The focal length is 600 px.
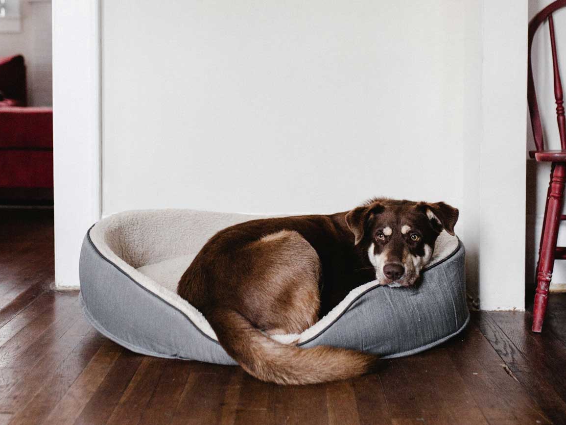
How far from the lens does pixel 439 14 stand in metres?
3.06

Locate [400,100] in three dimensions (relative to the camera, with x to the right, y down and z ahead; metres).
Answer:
(0.61, -0.58, 3.12)

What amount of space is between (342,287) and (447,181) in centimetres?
107

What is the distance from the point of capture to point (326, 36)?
3.10 metres

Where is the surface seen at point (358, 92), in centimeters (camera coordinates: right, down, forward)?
(39, -63, 313)

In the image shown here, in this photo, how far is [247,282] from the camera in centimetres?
207

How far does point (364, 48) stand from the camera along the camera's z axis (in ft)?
10.2

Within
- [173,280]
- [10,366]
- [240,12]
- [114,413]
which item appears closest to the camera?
[114,413]

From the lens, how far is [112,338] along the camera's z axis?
2.24 m

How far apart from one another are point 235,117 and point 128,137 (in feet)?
1.87

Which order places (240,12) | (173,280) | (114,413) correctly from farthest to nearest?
1. (240,12)
2. (173,280)
3. (114,413)

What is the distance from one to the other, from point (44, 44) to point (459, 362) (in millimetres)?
6770

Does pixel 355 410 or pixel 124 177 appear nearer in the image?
pixel 355 410

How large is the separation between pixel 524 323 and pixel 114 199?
2.10 m

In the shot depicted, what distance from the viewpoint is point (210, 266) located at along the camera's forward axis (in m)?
2.12

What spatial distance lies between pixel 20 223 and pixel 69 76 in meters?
2.48

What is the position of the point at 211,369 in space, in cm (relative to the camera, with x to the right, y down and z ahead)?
(-24, 53, 202)

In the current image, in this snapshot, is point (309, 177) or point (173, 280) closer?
point (173, 280)

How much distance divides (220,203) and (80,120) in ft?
2.71

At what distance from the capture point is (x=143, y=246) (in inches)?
115

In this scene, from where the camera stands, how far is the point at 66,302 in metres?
2.86

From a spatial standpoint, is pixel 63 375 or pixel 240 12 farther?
pixel 240 12

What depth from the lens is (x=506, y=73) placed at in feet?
8.95
